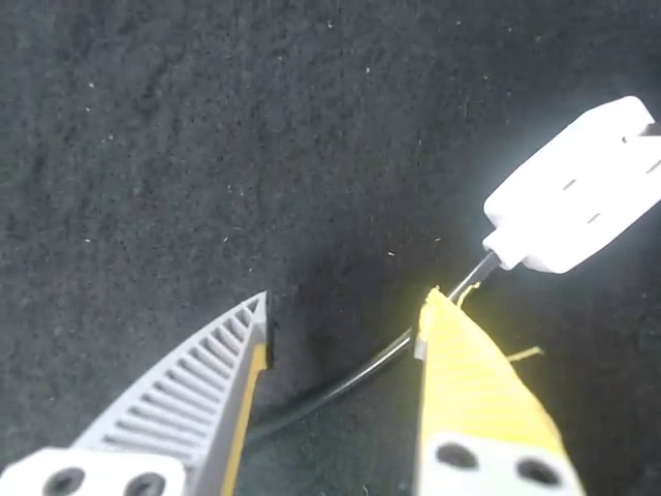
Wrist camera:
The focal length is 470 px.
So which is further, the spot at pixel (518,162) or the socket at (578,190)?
the spot at pixel (518,162)
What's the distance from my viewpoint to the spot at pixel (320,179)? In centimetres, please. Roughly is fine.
roughly 15 cm
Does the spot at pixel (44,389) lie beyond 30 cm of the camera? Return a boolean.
false
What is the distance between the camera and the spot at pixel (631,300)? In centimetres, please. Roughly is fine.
roughly 15 cm
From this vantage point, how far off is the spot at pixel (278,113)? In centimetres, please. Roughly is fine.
roughly 15 cm
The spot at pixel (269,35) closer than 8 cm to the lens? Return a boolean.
false
